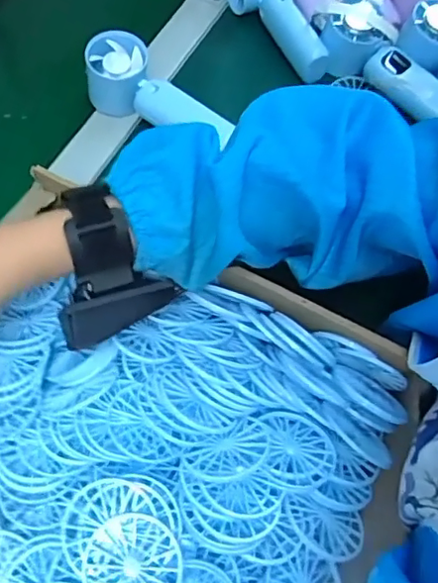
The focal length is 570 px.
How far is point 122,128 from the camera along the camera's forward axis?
51.4cm

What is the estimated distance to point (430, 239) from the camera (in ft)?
1.060

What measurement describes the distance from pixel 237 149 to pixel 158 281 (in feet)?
0.323

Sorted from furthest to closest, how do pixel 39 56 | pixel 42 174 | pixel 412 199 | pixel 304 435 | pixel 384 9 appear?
pixel 39 56 > pixel 384 9 > pixel 42 174 > pixel 304 435 > pixel 412 199

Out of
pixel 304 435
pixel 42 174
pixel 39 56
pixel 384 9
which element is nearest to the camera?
pixel 304 435

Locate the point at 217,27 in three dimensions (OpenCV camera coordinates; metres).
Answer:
(-0.001, -0.286, 0.592)

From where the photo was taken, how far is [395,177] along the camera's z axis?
328mm

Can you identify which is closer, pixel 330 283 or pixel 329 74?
pixel 330 283

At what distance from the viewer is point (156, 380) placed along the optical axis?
36.2 centimetres

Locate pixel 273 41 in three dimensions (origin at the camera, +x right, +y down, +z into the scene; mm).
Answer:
(56, -254, 558)

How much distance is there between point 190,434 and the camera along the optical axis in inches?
13.52

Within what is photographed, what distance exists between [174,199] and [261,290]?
8.9cm

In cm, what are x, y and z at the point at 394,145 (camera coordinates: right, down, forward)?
(10.4, -8.8, 33.7)

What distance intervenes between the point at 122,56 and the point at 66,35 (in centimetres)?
47.5

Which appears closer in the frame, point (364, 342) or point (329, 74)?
point (364, 342)

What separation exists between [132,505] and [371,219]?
8.22 inches

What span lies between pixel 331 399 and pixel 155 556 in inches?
5.34

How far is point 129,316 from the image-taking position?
1.155 feet

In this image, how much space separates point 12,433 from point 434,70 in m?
0.465

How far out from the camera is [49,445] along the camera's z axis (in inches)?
13.33

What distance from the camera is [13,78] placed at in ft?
2.999

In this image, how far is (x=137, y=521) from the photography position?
1.032ft

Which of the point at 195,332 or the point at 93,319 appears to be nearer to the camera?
the point at 93,319
